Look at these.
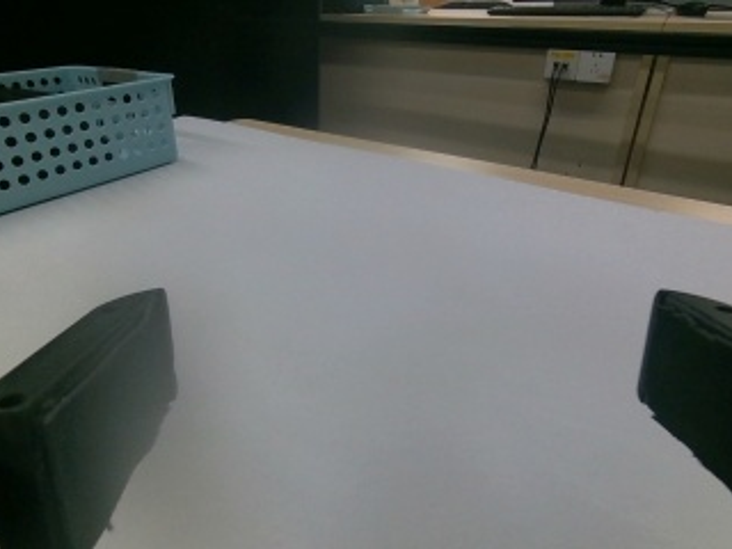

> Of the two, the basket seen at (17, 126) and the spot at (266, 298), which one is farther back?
basket seen at (17, 126)
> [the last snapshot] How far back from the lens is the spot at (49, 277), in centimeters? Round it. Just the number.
31
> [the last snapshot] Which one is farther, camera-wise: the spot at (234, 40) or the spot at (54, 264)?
spot at (234, 40)
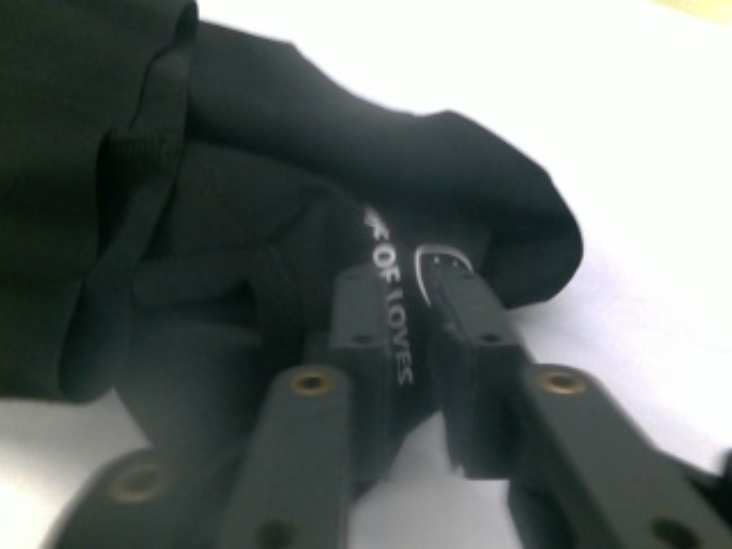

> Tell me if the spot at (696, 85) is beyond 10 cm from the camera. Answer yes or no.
yes
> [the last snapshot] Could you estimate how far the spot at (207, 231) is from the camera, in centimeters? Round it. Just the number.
11
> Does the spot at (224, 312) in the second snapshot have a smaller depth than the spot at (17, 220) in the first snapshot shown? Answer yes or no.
yes
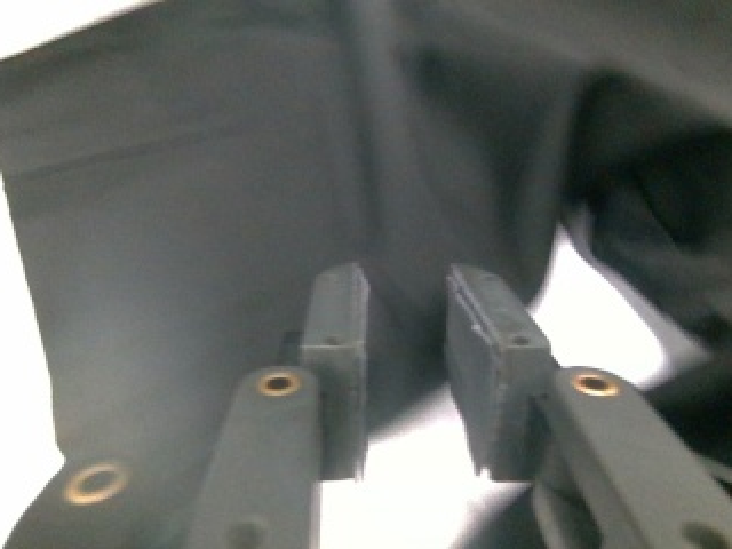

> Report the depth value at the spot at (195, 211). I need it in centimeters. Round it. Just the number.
14
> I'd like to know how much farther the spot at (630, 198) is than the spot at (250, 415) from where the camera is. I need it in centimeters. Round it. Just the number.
7
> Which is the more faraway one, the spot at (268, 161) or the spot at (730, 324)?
spot at (268, 161)
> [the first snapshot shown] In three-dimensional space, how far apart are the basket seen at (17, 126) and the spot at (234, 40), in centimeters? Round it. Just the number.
87
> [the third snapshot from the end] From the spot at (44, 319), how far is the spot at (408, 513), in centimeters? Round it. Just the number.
23
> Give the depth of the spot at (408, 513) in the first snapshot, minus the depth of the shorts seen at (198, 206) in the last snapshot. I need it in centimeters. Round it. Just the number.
3
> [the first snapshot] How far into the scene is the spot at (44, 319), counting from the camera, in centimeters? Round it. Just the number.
27
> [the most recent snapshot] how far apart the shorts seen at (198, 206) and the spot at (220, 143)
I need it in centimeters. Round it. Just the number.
3
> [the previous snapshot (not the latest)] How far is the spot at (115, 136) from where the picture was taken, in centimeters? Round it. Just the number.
11
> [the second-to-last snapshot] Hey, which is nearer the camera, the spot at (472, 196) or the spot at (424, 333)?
spot at (424, 333)
